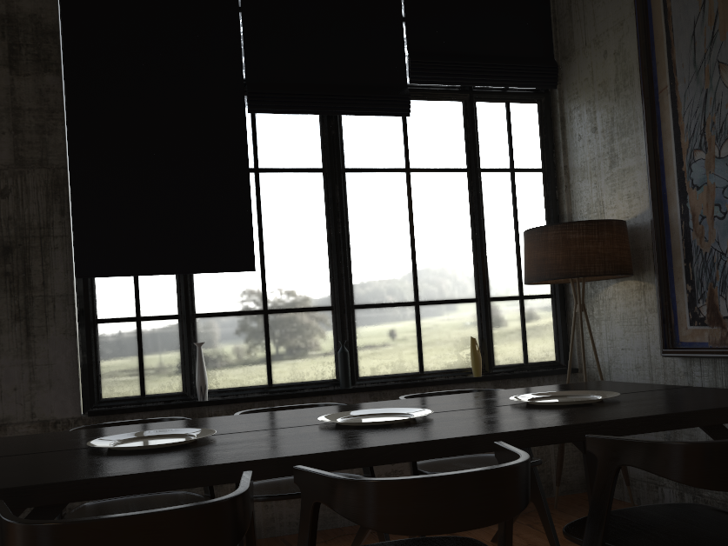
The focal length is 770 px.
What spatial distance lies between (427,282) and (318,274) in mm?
875

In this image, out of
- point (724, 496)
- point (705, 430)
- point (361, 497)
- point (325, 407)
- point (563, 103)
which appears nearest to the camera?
point (361, 497)

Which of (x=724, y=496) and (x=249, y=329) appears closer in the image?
(x=724, y=496)

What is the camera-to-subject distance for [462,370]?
602 cm

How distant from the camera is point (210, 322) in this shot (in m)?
5.44

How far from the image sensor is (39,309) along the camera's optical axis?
16.4 feet

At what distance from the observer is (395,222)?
5967 mm

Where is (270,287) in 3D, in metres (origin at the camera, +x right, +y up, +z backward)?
(-0.69, -0.11, -5.60)

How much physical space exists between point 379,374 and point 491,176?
1.84 m

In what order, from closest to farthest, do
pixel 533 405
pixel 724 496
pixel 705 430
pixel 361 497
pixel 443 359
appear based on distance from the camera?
pixel 361 497 < pixel 705 430 < pixel 533 405 < pixel 724 496 < pixel 443 359

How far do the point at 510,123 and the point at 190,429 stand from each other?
4.05 m

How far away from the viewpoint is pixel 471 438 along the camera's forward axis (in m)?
2.81

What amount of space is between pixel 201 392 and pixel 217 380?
0.20m

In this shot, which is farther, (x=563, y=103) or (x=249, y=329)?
(x=563, y=103)

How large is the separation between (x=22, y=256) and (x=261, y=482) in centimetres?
219

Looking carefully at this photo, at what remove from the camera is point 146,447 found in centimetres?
298

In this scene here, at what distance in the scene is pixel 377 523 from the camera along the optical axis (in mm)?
2155

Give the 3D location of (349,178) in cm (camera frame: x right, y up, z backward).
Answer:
(-11, 71, -588)

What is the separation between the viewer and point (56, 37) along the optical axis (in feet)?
17.0

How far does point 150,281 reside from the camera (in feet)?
17.5

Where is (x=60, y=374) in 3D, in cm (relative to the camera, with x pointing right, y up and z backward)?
(-200, -67, -499)

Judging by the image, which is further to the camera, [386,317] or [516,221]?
[516,221]

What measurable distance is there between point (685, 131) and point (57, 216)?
4118 millimetres
